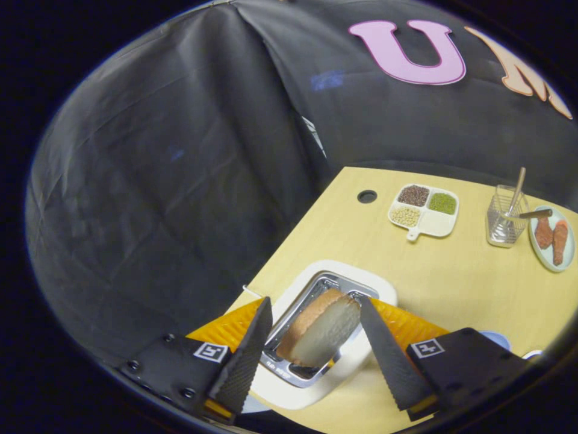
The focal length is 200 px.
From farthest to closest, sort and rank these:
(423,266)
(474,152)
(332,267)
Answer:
(474,152)
(423,266)
(332,267)

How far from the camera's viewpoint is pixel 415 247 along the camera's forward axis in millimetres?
341

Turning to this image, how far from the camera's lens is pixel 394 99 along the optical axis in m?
0.438

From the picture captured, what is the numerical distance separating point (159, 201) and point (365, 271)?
0.540 metres

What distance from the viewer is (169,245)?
20.03 inches

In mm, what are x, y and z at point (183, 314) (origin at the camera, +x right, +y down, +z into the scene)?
(-396, 387, 554)

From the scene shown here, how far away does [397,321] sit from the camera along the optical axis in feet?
0.290

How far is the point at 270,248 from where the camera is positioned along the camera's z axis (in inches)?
28.88

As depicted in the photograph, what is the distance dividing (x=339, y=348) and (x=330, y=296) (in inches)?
2.50

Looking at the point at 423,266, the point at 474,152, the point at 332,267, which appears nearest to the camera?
the point at 332,267

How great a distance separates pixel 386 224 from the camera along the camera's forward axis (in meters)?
0.419

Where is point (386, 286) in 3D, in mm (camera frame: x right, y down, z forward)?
(92, 77, 163)

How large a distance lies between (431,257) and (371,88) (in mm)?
577

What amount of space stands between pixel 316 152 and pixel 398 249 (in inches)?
21.86

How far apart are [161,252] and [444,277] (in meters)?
0.706

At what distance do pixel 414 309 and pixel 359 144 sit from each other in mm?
622

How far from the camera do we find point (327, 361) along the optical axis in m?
0.126

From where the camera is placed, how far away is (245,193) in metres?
0.633

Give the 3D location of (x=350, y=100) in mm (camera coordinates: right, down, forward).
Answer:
(181, -447, 524)

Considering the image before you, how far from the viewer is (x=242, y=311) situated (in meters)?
0.115

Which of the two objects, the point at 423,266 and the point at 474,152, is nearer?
the point at 423,266

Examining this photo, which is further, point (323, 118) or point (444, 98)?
point (323, 118)
